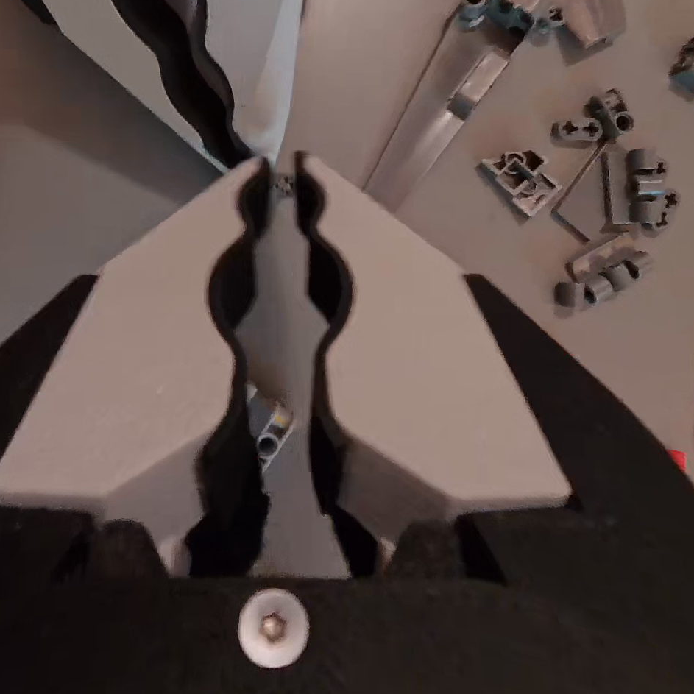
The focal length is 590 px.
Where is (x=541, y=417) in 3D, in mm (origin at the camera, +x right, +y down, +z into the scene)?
(23, 7, 79)

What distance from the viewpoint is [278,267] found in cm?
18.1

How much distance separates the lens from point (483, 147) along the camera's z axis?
19.0cm

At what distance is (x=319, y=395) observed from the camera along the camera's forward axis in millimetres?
78

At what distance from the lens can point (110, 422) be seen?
7.2cm

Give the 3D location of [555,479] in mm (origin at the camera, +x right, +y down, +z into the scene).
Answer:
(22, 13, 73)

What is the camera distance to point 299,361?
18.8 centimetres

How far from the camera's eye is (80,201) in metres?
0.163

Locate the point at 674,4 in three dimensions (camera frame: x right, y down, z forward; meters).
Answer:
(0.112, -0.120, 0.197)

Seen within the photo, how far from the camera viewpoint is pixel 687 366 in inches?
8.65

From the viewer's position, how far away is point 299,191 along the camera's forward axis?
0.121 metres

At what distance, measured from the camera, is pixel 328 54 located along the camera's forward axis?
0.173m
